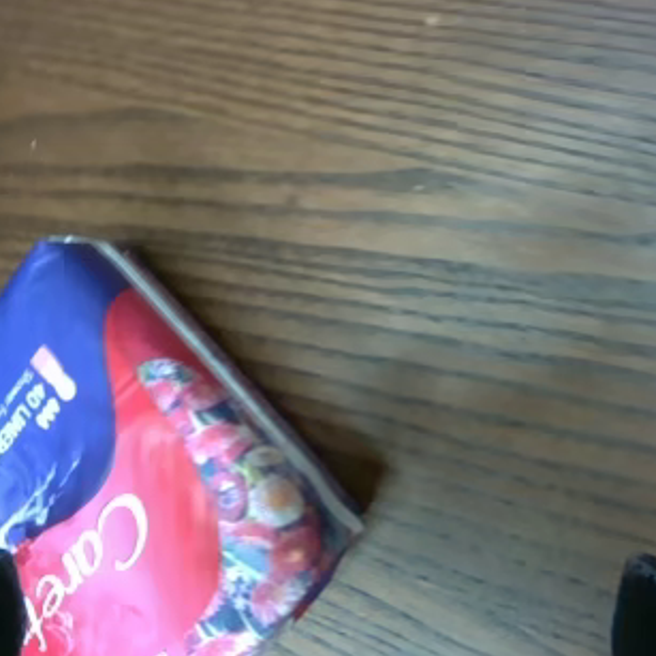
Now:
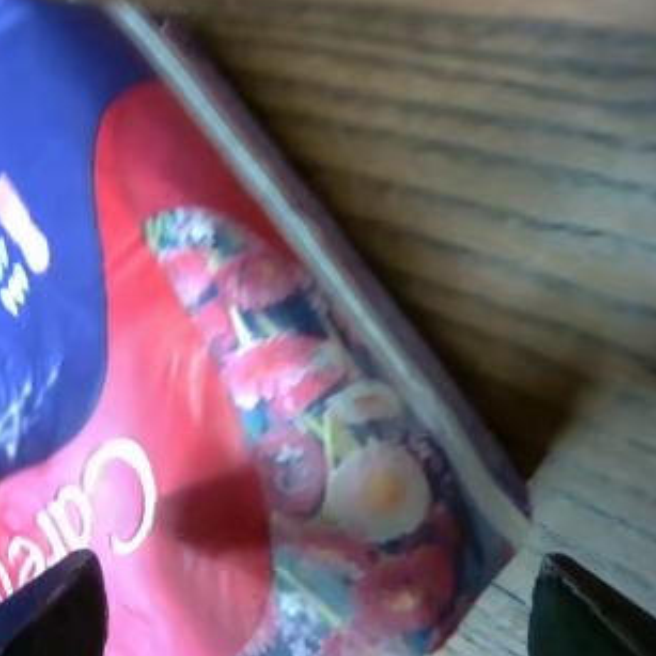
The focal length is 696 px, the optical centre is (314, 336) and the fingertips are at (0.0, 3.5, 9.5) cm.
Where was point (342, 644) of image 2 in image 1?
[264, 589]
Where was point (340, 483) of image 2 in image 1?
[255, 498]
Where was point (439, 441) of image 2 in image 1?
[306, 475]
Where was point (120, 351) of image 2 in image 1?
[123, 441]
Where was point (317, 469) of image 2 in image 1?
[242, 492]
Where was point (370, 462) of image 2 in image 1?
[271, 485]
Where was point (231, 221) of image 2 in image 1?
[184, 364]
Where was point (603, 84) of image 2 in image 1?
[376, 280]
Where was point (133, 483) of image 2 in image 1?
[131, 521]
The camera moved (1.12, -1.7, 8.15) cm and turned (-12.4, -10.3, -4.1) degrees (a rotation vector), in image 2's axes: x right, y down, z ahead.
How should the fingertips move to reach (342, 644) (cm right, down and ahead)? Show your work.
In image 1: (264, 589)
Lens distortion: small
With the camera's turn undone = (264, 589) rotated by (12.4, 10.3, 4.1) degrees = (377, 429)
Shift in y = 429 − 644 = -215 px
Pixels from centre = 429 − 336 = 93 px
Depth = (focal length × move down − pixels from centre × move ahead) / shift = (696 × (-1.7) − 93 × 8.15) / (-215) = (-1183.2 − 757.95) / (-215) = -1941.15 / (-215) = 9.0 cm
Right of the camera = (x − centre x) × depth / focal length = (342 − 314) × 9.0 / 696 = 0.4 cm
Down from the camera = (y − centre y) × depth / focal length = (644 − 336) × 9.0 / 696 = 4.0 cm
Offset = (right, down, depth) − fingertips = (0.4, 4.0, 9.0) − (0.0, 3.5, 9.5) = (0.4, 0.5, -0.5) cm
If I closed now, would that point be between the fingertips? yes
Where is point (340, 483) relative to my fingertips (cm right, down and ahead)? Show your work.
In image 1: (255, 498)
Lens distortion: small
With the camera's turn undone = (255, 498) rotated by (12.4, 10.3, 4.1) degrees = (375, 344)
Shift in y = 344 − 483 = -139 px
Pixels from centre = 344 − 336 = 8 px
Depth = (focal length × move down − pixels from centre × move ahead) / shift = (696 × (-1.7) − 8 × 8.15) / (-139) = (-1183.2 − 65.2) / (-139) = -1248.4 / (-139) = 9.0 cm
Right of the camera = (x − centre x) × depth / focal length = (340 − 314) × 9.0 / 696 = 0.3 cm
Down from the camera = (y − centre y) × depth / focal length = (483 − 336) × 9.0 / 696 = 1.9 cm
Offset = (right, down, depth) − fingertips = (0.3, 1.9, 9.0) − (0.0, 3.5, 9.5) = (0.3, -1.6, -0.5) cm
If I closed now, would that point be between the fingertips? maybe
